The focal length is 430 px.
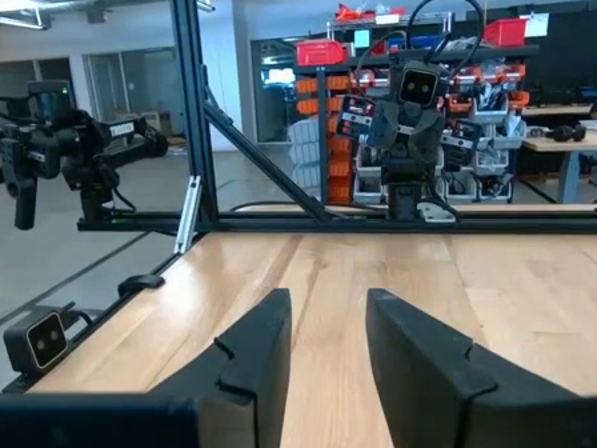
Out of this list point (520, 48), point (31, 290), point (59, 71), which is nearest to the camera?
point (520, 48)

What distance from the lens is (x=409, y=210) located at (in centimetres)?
74.2

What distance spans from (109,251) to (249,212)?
2699 millimetres

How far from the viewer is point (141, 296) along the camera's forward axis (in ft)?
1.80

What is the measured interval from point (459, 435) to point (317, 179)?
262.3 cm

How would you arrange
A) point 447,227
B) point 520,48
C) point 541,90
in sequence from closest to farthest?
point 447,227 → point 520,48 → point 541,90

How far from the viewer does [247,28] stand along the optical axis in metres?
4.98

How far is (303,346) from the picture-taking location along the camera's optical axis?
426 millimetres

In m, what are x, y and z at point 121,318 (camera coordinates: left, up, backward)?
(0.207, -0.110, -0.495)

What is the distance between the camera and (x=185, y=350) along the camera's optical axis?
42.6cm

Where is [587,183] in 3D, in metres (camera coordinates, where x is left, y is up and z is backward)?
(-2.119, 0.298, -3.234)

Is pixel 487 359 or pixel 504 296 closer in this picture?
pixel 487 359

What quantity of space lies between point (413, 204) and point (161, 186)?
3807 millimetres

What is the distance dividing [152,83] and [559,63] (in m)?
4.25

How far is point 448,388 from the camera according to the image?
64 millimetres

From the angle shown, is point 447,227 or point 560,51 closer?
point 447,227

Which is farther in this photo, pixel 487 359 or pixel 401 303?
pixel 401 303

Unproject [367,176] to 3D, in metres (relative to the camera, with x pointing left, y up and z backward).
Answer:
(-0.351, 0.243, -2.247)

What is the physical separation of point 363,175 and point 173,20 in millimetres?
1654

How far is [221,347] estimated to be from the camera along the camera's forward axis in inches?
2.83

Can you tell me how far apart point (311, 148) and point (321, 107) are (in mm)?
252

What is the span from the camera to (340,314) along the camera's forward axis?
1.589 feet

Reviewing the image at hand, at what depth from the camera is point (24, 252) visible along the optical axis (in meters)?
3.21
